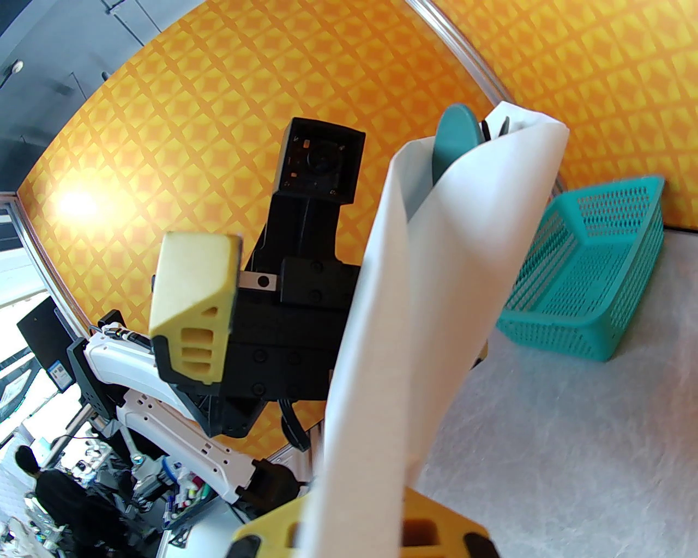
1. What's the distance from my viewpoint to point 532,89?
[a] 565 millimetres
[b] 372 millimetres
[a] 565 millimetres
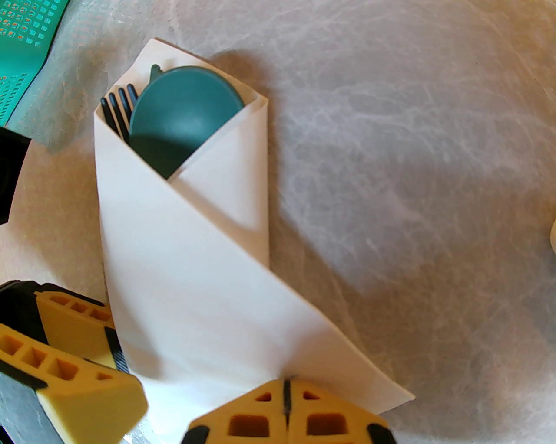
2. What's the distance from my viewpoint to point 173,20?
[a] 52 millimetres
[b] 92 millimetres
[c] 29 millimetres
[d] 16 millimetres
[b] 92 millimetres
